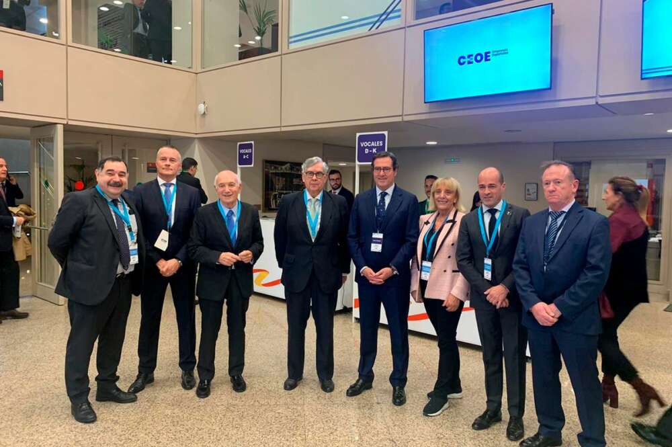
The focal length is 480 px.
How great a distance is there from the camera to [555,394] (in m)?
2.76

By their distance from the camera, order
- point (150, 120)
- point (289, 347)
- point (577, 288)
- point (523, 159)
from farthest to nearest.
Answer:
point (523, 159), point (150, 120), point (289, 347), point (577, 288)

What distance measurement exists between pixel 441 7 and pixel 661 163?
167 inches

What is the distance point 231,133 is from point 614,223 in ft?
18.4

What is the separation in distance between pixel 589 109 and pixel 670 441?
3102mm

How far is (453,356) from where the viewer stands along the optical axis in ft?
10.8

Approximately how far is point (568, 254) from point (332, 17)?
5003mm

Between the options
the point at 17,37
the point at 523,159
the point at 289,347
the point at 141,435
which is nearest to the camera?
the point at 141,435

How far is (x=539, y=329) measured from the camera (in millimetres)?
2699

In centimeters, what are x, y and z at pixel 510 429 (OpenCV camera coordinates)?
(107, 126, 295)

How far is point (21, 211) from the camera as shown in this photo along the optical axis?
5.92 metres

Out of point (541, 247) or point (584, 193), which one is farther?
point (584, 193)

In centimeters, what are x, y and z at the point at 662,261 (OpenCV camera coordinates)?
(478, 55, 706)

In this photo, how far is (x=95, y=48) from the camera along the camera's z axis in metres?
6.46

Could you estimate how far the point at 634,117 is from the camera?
17.4 ft

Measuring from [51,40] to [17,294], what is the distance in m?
3.11

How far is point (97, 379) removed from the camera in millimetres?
3336

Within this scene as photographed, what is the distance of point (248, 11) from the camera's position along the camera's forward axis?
7523mm

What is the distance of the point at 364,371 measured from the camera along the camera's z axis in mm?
3594

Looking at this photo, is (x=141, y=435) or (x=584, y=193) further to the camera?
(x=584, y=193)

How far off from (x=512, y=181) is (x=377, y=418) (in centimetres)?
643

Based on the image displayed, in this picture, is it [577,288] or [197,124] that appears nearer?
[577,288]

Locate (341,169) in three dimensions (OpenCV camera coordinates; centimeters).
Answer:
(12, -132, 1183)
